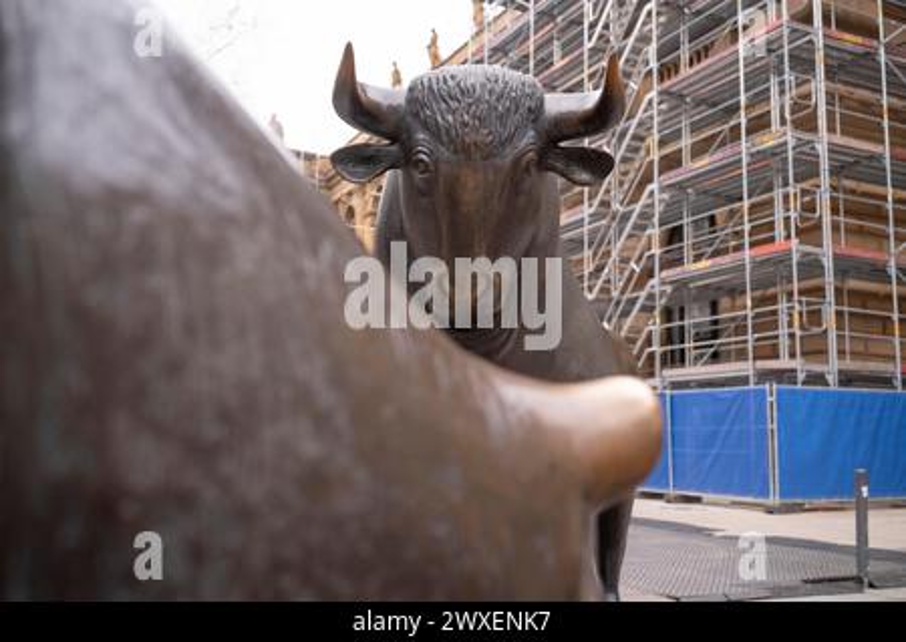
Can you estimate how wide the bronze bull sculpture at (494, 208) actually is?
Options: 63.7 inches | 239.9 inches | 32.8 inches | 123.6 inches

32.8 inches

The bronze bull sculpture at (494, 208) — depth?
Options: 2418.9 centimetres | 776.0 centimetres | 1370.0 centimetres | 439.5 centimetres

439.5 centimetres

